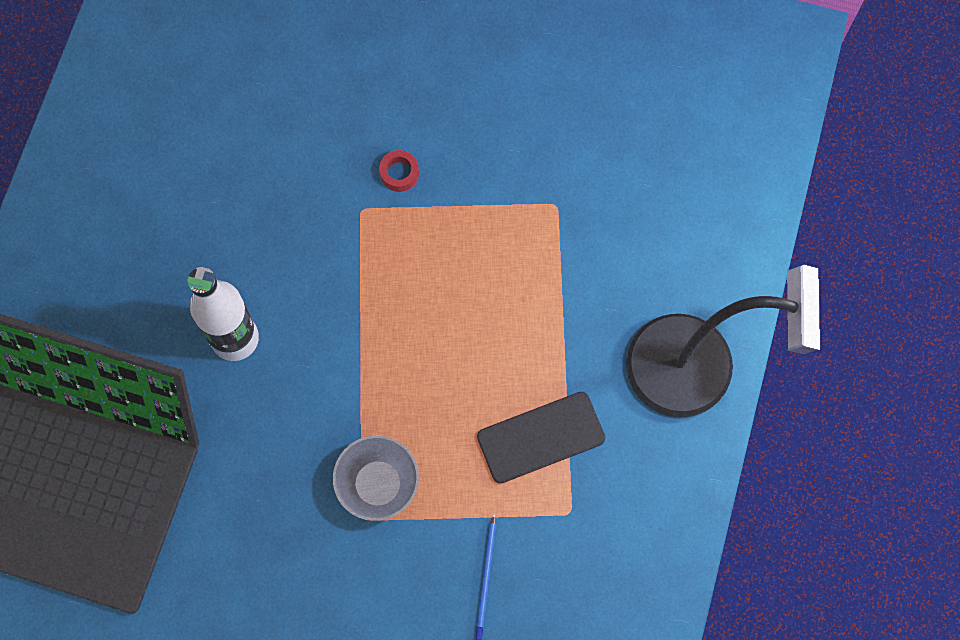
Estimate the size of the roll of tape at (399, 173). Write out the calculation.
True size ≈ 5.5 cm
Edges: (399, 150), (399, 191)
Size in the image = 191 − 150 = 41 px
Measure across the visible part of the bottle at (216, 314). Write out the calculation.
True size ≈ 5.7 cm
Edges: (198, 325), (242, 301)
Size in the image = √((242 − 198)² + (325 − 301)²) = 50 px
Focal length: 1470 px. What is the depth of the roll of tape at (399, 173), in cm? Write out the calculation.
Depth = focal length × true size / size in the image = 1470 × 5.5 / 41 = 197.2 cm
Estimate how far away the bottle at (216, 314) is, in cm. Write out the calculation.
Depth = focal length × true size / size in the image = 1470 × 5.7 / 50 = 167.6 cm
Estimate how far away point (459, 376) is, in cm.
181.5
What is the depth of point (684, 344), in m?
1.809
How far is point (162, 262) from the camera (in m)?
1.857
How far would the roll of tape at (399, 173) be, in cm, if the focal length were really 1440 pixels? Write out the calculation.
Depth = focal length × true size / size in the image = 1440 × 5.5 / 41 = 193.2 cm
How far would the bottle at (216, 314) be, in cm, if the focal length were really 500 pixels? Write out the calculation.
Depth = focal length × true size / size in the image = 500 × 5.7 / 50 = 57.0 cm
